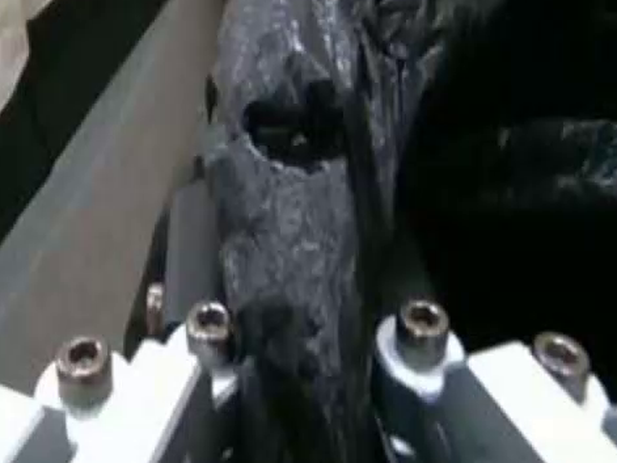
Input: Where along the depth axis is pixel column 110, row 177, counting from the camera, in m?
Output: 0.68 m
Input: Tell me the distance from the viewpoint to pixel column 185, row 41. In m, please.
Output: 0.88 m
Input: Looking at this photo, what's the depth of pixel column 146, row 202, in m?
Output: 0.75 m
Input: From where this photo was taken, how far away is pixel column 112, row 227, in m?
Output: 0.68 m
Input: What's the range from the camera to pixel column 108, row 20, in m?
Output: 0.69 m
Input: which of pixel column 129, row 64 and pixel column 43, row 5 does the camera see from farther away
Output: Pixel column 129, row 64
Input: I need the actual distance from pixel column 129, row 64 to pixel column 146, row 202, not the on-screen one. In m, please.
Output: 0.13 m
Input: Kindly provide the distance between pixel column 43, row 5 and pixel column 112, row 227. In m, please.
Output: 0.20 m
